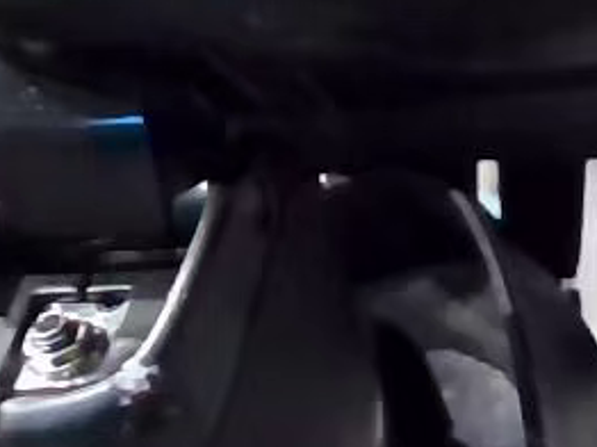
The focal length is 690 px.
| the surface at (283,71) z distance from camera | 0.063 m |
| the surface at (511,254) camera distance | 0.080 m |
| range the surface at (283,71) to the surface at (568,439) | 0.047 m |
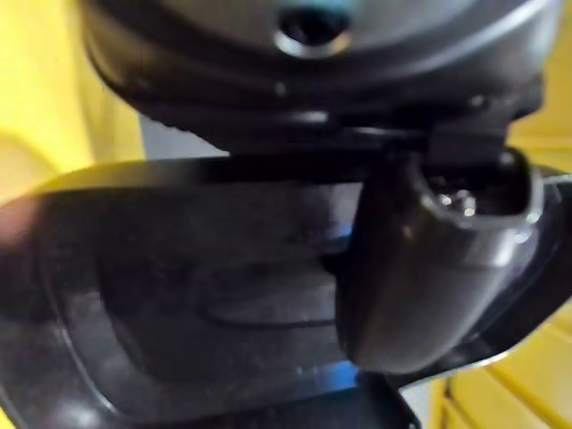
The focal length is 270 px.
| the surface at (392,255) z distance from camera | 0.060 m |
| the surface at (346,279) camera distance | 0.083 m |
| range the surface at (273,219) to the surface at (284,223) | 0.005 m |
